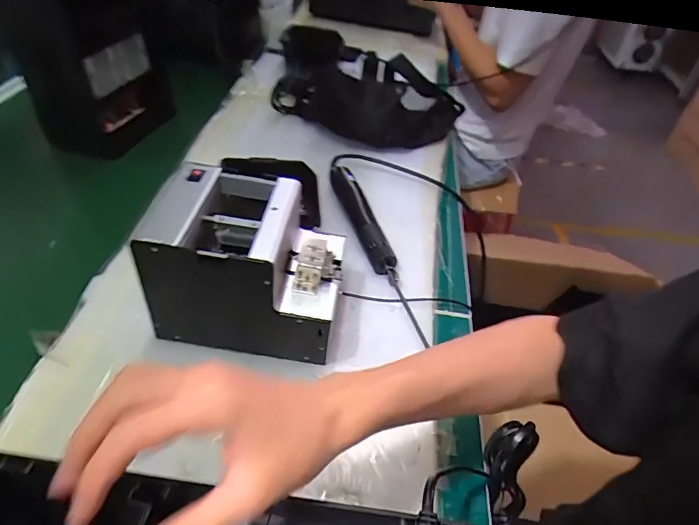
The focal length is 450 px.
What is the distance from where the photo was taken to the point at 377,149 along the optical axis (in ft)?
2.519

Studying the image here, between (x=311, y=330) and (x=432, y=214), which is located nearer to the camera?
(x=311, y=330)

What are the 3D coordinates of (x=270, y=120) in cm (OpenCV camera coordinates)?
(-15.3, -27.6, 88.4)

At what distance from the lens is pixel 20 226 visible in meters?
0.819

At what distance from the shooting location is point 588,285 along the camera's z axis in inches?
45.28

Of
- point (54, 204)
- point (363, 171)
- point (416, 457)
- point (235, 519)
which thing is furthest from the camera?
point (54, 204)

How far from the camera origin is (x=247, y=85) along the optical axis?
0.904 m

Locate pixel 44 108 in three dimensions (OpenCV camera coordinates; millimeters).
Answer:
(-478, -242, 711)

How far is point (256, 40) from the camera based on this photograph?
106.5cm

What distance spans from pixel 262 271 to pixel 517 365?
0.214m

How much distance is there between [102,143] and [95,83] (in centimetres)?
11.0

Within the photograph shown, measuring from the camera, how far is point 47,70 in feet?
2.130

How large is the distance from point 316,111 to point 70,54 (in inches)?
15.70

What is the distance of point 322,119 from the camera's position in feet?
2.843

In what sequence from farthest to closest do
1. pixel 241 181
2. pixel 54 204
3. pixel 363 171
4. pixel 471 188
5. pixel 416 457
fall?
pixel 471 188 → pixel 54 204 → pixel 363 171 → pixel 241 181 → pixel 416 457

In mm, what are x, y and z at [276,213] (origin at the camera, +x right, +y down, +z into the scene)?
(-69, -46, 427)

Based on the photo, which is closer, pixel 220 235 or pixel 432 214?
pixel 220 235

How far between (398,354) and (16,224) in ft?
2.449

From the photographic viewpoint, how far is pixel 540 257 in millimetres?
1290

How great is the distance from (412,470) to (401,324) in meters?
0.161

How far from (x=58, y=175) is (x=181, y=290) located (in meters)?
0.550

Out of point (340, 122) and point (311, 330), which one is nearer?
point (311, 330)

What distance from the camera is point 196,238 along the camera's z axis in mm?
447
